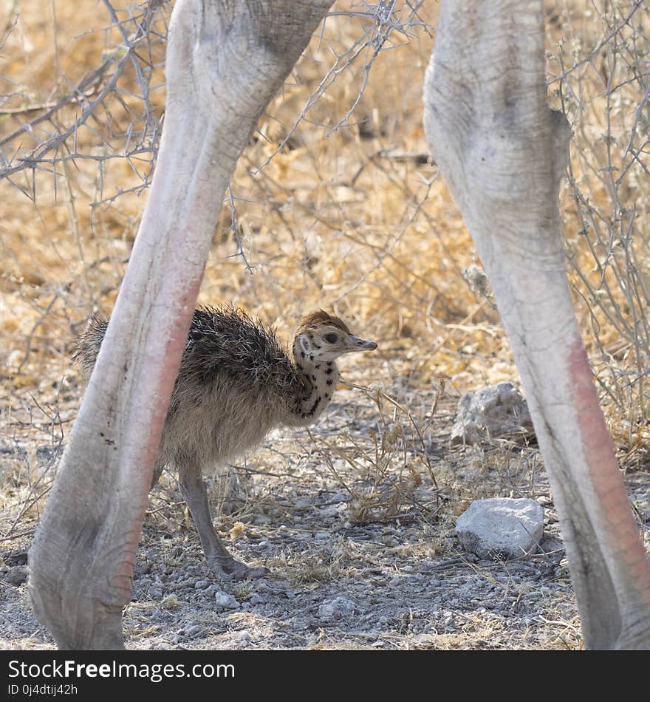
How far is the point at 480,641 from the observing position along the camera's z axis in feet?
23.9

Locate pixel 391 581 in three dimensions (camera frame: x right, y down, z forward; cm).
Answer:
(26, 91, 858)

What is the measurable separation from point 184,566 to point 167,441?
65 centimetres

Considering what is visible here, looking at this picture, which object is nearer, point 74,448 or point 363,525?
point 74,448

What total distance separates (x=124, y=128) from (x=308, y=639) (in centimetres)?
1351

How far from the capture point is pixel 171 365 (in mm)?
5984

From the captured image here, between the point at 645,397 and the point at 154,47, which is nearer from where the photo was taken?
the point at 645,397

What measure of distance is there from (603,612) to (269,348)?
13.6 feet

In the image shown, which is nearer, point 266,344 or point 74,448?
point 74,448

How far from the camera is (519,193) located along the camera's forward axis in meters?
5.65

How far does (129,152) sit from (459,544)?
2.21 m

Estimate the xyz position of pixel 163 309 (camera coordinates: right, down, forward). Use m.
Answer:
(-0.44, -0.11, 5.98)

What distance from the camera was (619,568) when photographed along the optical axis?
215 inches

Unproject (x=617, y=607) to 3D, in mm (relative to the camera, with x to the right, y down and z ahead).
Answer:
(754, 661, 5586)

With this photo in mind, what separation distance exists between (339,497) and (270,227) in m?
6.18

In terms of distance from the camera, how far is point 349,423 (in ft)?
41.3

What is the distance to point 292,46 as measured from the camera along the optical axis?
6.17m

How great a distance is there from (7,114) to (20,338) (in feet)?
14.2

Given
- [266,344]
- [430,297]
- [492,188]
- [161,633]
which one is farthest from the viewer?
[430,297]

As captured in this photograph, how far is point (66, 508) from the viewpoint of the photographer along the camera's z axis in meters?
6.03

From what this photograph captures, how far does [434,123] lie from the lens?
5906mm

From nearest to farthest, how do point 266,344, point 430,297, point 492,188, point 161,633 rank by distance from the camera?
point 492,188
point 161,633
point 266,344
point 430,297

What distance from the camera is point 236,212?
17.0m
